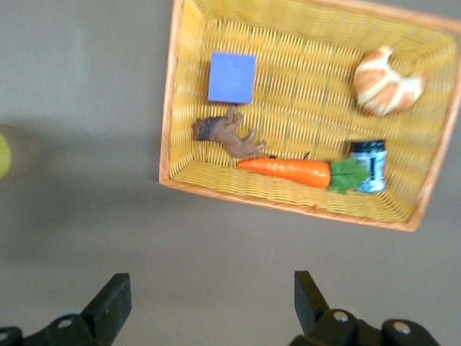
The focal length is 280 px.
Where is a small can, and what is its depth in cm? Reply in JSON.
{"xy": [370, 153], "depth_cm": 40.7}
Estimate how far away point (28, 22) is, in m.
0.417
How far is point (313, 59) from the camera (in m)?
0.424
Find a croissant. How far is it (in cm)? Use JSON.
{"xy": [385, 91], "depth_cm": 38.6}
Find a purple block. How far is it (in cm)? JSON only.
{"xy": [233, 70], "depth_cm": 37.2}
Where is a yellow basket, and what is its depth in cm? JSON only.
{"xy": [310, 45], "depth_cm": 42.0}
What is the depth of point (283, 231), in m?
0.480
